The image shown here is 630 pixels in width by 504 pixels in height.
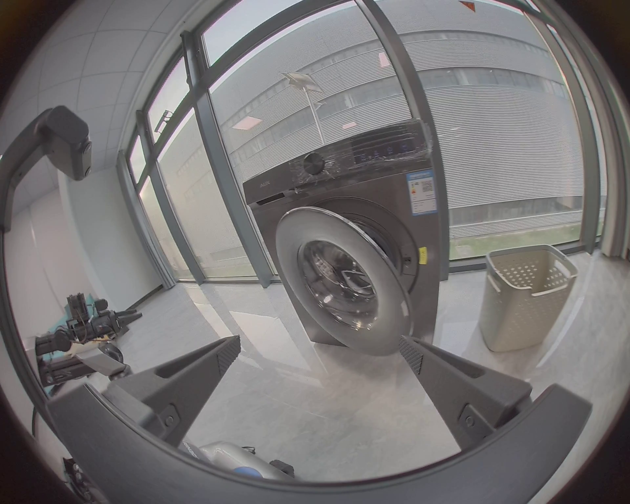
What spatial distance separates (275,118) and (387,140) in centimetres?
104.1

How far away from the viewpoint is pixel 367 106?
0.783 meters

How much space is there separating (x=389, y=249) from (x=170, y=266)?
378.8cm

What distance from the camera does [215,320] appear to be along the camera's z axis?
1.312 m

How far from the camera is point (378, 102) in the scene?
75.3cm

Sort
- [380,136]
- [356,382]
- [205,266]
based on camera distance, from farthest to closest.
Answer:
[205,266]
[356,382]
[380,136]

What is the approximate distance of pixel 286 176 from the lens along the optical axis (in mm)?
479

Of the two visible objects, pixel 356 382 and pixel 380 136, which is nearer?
pixel 380 136

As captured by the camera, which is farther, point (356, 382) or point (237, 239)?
point (237, 239)

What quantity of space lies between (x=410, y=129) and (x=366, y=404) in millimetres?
877

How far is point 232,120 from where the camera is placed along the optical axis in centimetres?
110.7

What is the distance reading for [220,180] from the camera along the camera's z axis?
1241 millimetres

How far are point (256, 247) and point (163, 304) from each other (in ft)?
6.637

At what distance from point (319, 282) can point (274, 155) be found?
1.008 metres

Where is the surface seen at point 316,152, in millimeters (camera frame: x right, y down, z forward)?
(3, -268, 423)

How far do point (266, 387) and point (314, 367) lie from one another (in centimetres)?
25.1

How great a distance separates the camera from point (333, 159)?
1.349 feet

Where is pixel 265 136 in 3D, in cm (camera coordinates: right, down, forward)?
(-36.3, -84.8, 108.0)

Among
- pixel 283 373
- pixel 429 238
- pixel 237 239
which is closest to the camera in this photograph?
pixel 429 238

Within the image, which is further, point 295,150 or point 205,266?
point 205,266

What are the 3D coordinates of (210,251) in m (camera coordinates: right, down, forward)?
(-1.315, -0.009, 1.944)

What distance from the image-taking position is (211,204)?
5.205 feet

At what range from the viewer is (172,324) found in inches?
56.21
